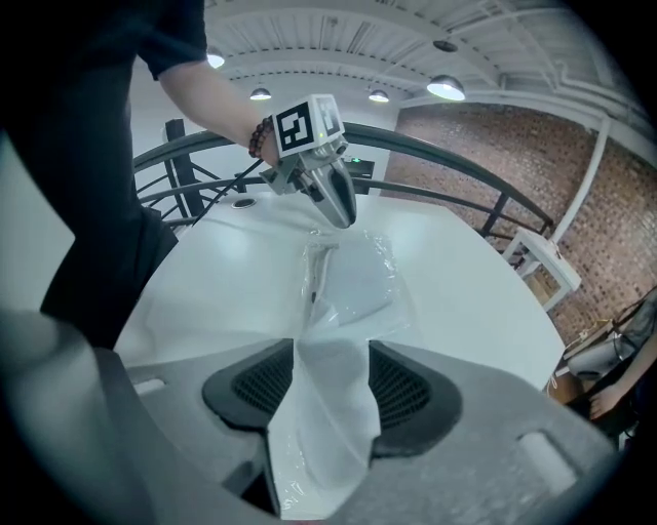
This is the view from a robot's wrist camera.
How far does the camera sit from the spot at pixel (324, 324) in centimetres?
=> 15.9
how far apart the spot at pixel (324, 324) and the spot at pixel (416, 179)
Measure in centimetres.
=> 477.0
If I'm looking through this camera, how far away is the spot at pixel (446, 138) in centimetres?
=> 245.7
From this vantage point, how far off is the spot at pixel (416, 179) in centimetres?
=> 359.0
Could you work out the distance between the spot at pixel (257, 195) and the spot at pixel (446, 138) in centimetres?
=> 439.8
